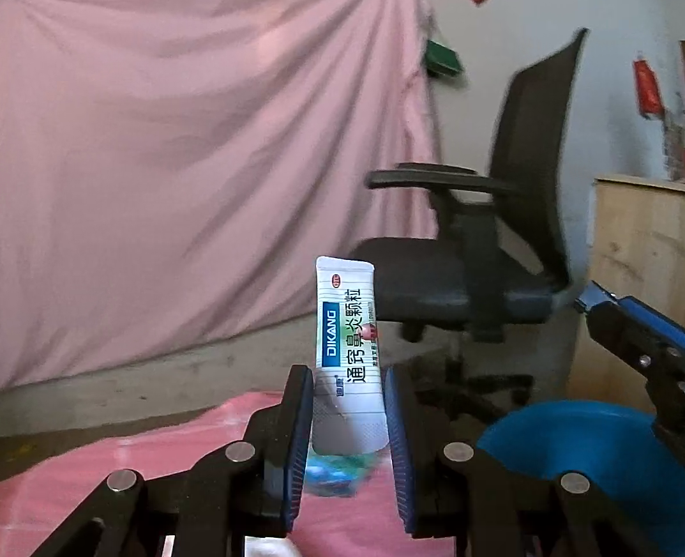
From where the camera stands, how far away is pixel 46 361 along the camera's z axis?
874 mm

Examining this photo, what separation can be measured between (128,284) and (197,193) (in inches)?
12.14

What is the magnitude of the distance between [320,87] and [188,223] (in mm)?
534

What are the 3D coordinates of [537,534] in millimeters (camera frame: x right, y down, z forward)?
(40, 53, 60)

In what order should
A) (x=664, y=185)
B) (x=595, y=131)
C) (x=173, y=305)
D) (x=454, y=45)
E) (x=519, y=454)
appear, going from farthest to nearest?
(x=595, y=131)
(x=454, y=45)
(x=173, y=305)
(x=664, y=185)
(x=519, y=454)

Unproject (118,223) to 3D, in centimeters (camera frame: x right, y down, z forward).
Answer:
(-58.5, -14.4, 89.8)

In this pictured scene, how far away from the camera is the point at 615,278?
0.621 meters

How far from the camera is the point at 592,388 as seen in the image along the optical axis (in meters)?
0.689

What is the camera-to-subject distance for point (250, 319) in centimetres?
111.2

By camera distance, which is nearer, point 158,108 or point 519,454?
point 519,454

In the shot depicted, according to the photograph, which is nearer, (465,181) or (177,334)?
(465,181)

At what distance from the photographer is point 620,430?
13.70 inches

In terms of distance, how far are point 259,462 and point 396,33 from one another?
4.186 feet

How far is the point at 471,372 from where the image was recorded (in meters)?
1.285

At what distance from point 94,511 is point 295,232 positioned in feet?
3.498

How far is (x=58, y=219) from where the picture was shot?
0.820m

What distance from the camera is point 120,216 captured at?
0.897 meters

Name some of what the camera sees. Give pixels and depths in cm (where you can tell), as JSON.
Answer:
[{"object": "pink cloth", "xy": [87, 485]}, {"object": "blue bowl", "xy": [598, 459], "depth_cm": 36.4}, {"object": "green wrapper", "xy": [336, 473], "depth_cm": 26.6}, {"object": "white sachet", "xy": [346, 338], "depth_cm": 13.1}]
